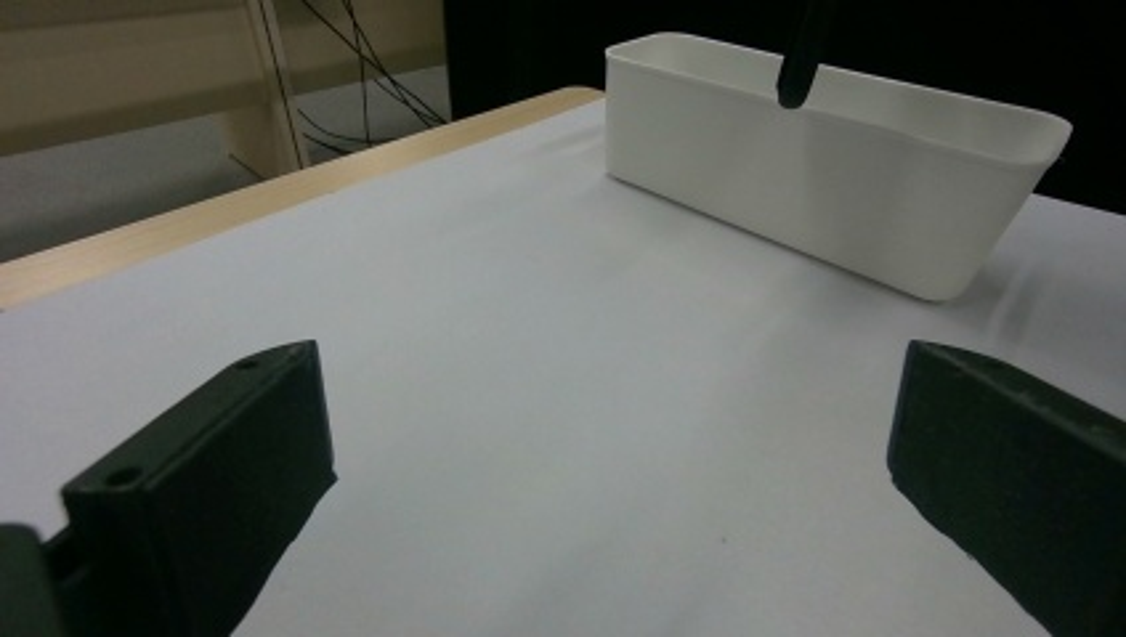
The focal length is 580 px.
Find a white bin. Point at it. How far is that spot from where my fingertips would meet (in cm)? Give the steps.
Where the fingertips would meet: pixel (612, 356), depth ≈ 11.4 cm
White bin: pixel (880, 179), depth ≈ 32.5 cm
Forward = object depth − fingertip depth = 32.5 − 11.4 = 21.1 cm
Right of the fingertips ≈ 17.0 cm
Down from the fingertips ≈ -8.7 cm
Straight-line distance = √(forward² + right² + down²) = √(21.1² + 17.0² + (-8.7)²) = 28.5 cm
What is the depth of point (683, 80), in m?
0.38
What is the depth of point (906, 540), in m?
0.23
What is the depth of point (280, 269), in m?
0.35
